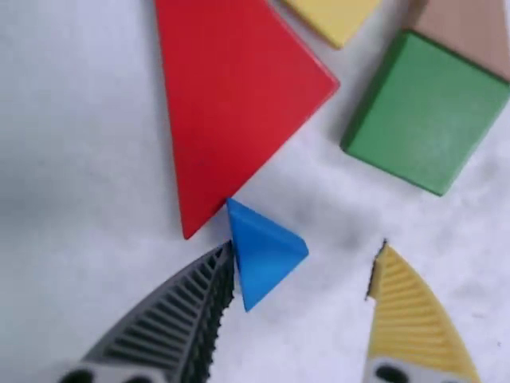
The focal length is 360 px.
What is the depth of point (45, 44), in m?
0.11
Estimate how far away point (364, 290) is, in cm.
13.6
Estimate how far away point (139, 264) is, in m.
0.13
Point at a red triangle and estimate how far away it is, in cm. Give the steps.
Location: (227, 96)
Endpoints: (170, 119), (326, 100)
Apparent size = sqrt((326 - 170)^2 + (119 - 100)^2) = 157 px
True size: about 4.5 cm
Distance = focal length * true size / apparent size = 360 * 4.5 / 157 = 10.3 cm
